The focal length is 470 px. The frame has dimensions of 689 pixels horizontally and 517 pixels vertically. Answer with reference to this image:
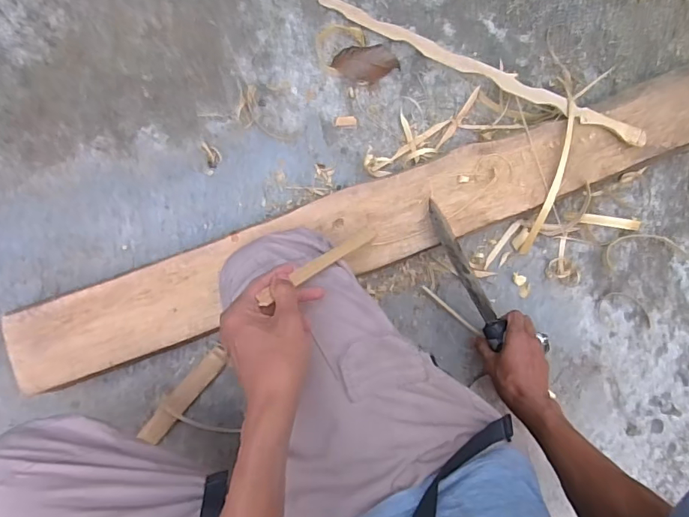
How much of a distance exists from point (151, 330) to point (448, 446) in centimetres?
44.5

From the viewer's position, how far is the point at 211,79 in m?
0.750

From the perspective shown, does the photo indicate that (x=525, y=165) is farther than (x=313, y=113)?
No

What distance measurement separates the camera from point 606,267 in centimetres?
67.1

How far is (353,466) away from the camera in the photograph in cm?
42.6

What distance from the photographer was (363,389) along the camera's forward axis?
451 mm

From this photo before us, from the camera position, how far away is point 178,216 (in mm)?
740

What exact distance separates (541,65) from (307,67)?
0.368 meters

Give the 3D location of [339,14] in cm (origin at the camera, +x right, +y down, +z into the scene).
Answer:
(-0.4, -38.2, 74.6)

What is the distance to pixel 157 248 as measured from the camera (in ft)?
2.442

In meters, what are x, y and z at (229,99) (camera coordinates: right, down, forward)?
(-0.170, -0.242, 0.747)

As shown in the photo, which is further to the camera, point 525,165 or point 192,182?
point 192,182

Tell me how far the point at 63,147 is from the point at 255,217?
0.303 meters

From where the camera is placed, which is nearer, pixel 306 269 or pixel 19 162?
pixel 306 269

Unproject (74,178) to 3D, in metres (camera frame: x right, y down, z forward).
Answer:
(-0.394, -0.119, 0.764)

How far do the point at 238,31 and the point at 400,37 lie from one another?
0.252 m

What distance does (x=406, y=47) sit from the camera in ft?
2.388

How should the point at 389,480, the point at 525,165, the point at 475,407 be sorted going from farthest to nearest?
the point at 525,165
the point at 475,407
the point at 389,480

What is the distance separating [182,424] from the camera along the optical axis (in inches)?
28.12

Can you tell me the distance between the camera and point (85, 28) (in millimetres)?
784

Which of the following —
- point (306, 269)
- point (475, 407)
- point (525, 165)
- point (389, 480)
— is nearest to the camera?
point (389, 480)

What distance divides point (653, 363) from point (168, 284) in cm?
71.5

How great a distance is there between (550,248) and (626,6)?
1.357 ft
